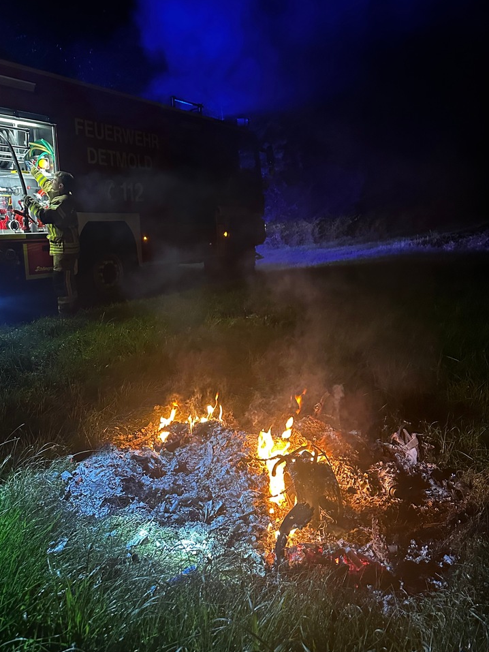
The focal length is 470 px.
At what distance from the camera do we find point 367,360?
4497mm

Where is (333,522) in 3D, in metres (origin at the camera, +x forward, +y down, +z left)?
(2.71, 1.08, -0.49)

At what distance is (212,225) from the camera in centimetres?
1057

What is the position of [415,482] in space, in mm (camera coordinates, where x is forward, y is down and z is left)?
(3030, 953, -1052)

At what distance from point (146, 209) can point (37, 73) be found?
2.90 metres

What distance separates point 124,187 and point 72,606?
298 inches

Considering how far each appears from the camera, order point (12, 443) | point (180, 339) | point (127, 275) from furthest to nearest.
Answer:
point (127, 275) > point (180, 339) > point (12, 443)

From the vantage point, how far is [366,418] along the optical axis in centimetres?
354

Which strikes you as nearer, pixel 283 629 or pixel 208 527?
pixel 283 629

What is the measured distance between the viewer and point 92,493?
2874 millimetres

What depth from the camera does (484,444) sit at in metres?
3.23

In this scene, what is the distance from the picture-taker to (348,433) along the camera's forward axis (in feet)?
11.1

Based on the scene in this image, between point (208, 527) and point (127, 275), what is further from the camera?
point (127, 275)

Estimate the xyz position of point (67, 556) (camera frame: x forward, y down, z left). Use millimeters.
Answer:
(2090, 994, 769)

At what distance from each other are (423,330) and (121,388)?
11.2 feet

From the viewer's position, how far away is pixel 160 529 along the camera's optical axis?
261 cm

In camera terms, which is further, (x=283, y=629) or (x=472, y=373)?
(x=472, y=373)

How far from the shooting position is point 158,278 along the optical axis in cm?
981

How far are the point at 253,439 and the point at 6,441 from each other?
159 cm

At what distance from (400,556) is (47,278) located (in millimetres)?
6290

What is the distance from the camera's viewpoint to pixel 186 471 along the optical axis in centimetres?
315

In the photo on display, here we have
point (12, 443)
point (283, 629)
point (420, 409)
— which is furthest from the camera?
point (420, 409)

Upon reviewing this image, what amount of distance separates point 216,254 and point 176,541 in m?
8.72
